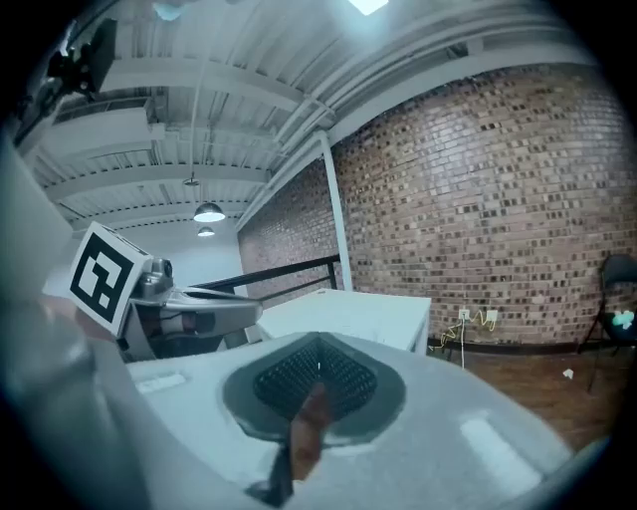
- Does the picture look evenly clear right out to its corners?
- No, the corners fade to black and the edges look blurry and warped, as with a fisheye lens.
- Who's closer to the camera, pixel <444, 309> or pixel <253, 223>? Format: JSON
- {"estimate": "pixel <444, 309>"}
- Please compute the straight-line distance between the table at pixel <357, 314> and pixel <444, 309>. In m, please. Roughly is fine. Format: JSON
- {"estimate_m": 1.0}
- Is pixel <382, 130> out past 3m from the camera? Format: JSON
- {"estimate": false}
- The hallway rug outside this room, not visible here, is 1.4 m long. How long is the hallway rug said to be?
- 1.4 m long
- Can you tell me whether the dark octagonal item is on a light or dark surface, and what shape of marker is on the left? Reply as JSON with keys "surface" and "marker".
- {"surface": "light", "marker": "black and white square pattern"}
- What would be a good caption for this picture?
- A wrist-camera view of a white tabletop in a room with a brick wall and exposed ceiling beams.
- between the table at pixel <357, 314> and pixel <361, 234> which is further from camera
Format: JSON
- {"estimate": "pixel <361, 234>"}
